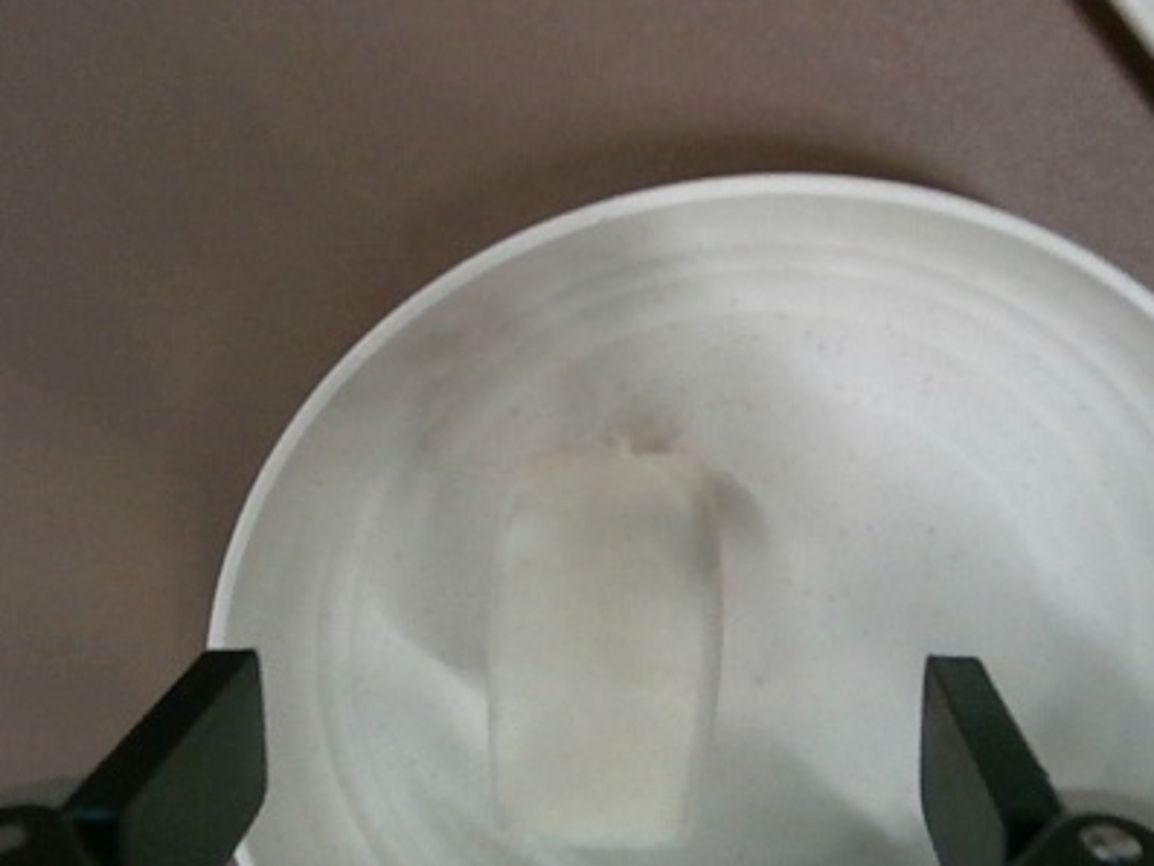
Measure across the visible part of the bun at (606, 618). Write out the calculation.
True size: about 6.9 cm
Opposite edges: (606, 448), (606, 847)
Size in pixels = 847 - 448 = 399 px
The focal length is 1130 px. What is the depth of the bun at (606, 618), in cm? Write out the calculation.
Depth = focal length * true size / size in pixels = 1130 * 6.9 / 399 = 19.5 cm
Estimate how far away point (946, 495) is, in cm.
21.2
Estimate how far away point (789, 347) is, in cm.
20.5
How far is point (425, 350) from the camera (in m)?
0.192
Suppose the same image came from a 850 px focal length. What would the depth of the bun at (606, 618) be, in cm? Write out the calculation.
Depth = focal length * true size / size in pixels = 850 * 6.9 / 399 = 14.7 cm
